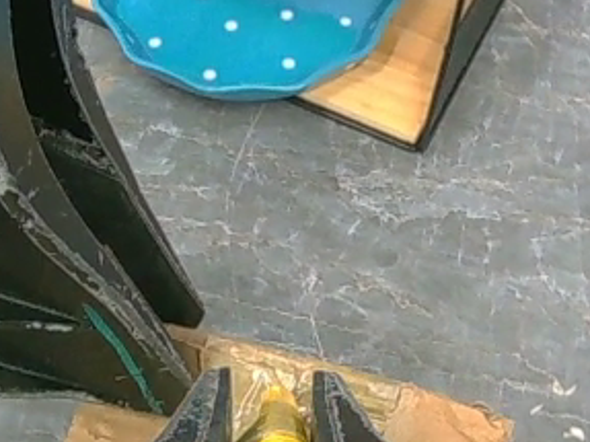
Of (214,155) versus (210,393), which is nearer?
(210,393)

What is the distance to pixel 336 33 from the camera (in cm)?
50.8

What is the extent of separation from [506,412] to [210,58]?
0.882ft

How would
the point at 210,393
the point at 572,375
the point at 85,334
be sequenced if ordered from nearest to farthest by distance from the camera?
the point at 210,393
the point at 85,334
the point at 572,375

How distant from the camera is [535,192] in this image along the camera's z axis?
0.483 m

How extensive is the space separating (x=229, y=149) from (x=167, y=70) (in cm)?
5.9

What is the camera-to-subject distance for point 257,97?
48.6cm

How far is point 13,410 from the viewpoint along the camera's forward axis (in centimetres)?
41.2

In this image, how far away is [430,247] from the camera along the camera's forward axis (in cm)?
46.4

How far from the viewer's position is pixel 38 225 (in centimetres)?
14.5

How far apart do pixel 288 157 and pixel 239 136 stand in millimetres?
34

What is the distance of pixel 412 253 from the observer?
18.15 inches

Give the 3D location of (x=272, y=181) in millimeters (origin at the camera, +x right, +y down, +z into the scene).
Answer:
(-14, -23, 484)

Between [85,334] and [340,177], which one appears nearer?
[85,334]

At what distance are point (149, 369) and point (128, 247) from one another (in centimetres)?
3.2

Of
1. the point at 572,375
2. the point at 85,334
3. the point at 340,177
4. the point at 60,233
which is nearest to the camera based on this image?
the point at 60,233

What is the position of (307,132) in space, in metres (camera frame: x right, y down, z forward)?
(0.007, -0.054, 0.502)

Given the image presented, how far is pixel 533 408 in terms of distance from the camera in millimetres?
417

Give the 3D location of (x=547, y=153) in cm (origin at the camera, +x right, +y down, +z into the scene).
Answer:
(15.4, -4.1, 49.8)

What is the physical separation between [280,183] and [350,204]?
4.4 cm

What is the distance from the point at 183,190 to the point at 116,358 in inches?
12.04

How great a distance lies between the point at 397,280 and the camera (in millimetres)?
453

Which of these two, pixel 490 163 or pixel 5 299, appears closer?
pixel 5 299
